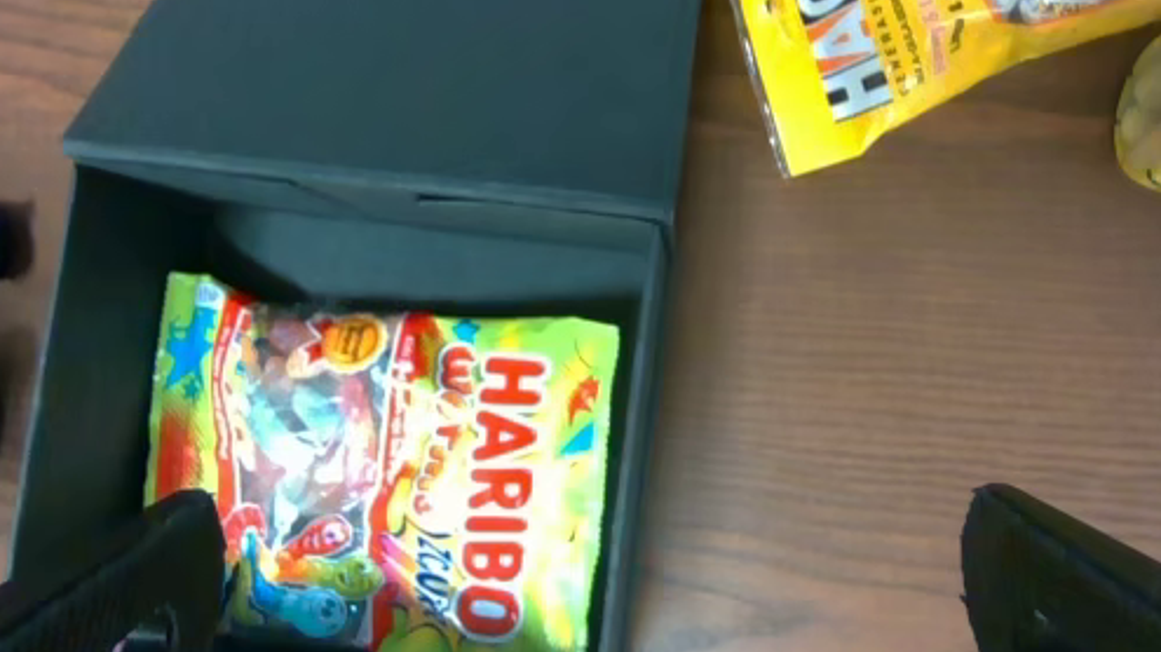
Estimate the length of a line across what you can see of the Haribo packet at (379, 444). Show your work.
Actual size ≈ 12.6 cm
Opposite edges: (356, 645), (394, 314)
Size in pixels = √((394 - 356)² + (645 - 314)²) = 333 px
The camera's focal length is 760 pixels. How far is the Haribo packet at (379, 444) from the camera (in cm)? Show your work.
Depth = focal length · actual size / size in pixels = 760 · 12.6 / 333 = 28.8 cm
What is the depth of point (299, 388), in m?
0.286
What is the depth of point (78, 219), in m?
0.250
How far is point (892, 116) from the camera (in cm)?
27.1
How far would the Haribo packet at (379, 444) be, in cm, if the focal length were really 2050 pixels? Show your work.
Depth = focal length · actual size / size in pixels = 2050 · 12.6 / 333 = 77.6 cm
